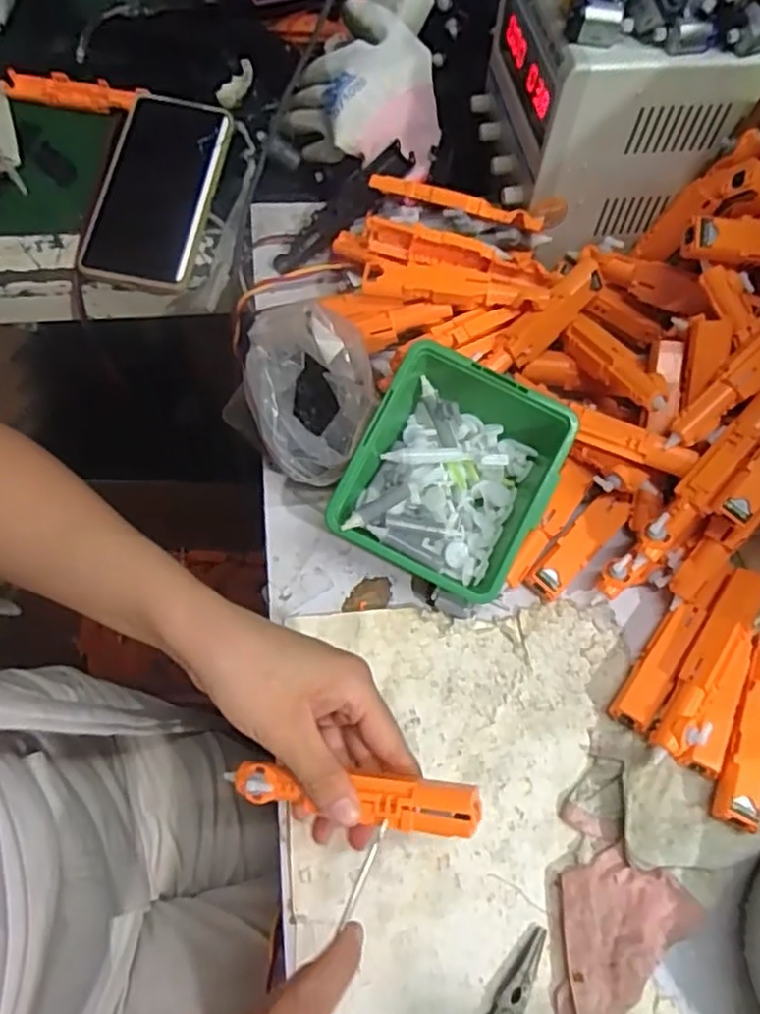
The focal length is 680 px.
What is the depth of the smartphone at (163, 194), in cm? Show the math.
Edge pixels: (181, 102), (128, 286)
Actual size across the line of sight ≈ 14.6 cm
Apparent size = sqrt((181 - 128)^2 + (286 - 102)^2) = 191 px
Distance from the camera = focal length * actual size / apparent size = 680 * 14.6 / 191 = 52.0 cm
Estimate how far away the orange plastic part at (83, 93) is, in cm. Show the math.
Edge pixels: (0, 82), (134, 103)
Actual size across the line of sight ≈ 11.4 cm
Apparent size = sqrt((134 - 0)^2 + (103 - 82)^2) = 136 px
Distance from the camera = focal length * actual size / apparent size = 680 * 11.4 / 136 = 57.0 cm
